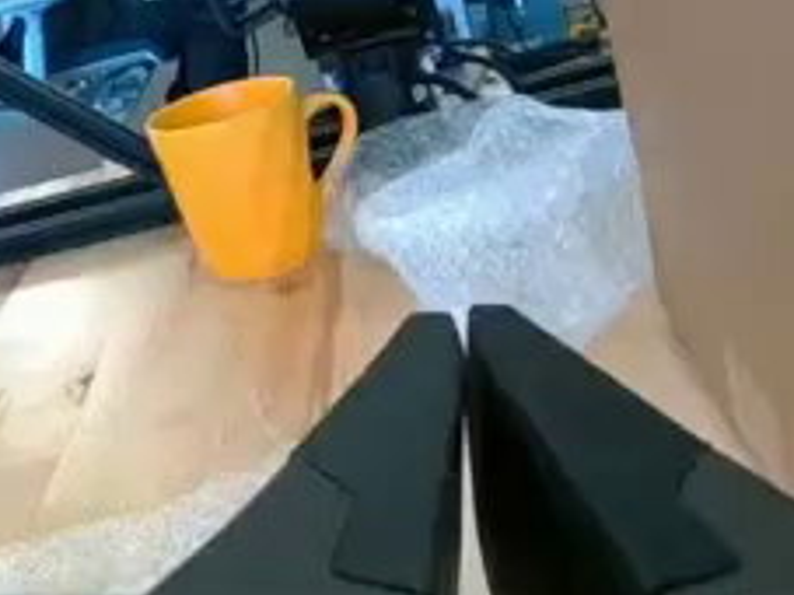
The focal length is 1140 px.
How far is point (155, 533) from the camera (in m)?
0.434
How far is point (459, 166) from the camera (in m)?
0.636
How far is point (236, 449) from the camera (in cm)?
47.7
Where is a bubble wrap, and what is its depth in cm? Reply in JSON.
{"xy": [487, 197], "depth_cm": 59.8}
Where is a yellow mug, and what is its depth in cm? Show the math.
Position in the image: (232, 148)
Opposite edges: (234, 80), (307, 262)
Apparent span = sqrt((307 - 234)**2 + (262 - 80)**2) = 196 px
Physical span ~ 11.1 cm
Depth = focal length * physical span / apparent span = 1140 * 11.1 / 196 = 64.6 cm
